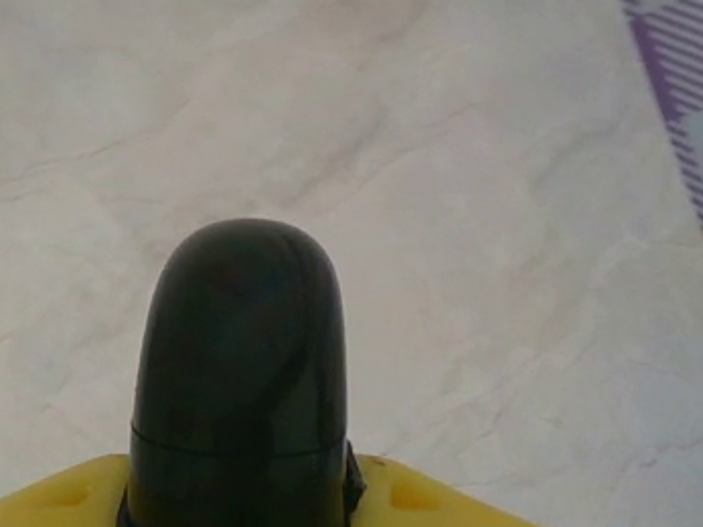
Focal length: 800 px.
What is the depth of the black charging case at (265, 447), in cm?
7.4
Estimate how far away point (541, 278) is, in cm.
41.5
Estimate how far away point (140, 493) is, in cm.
7.3
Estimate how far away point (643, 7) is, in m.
0.638
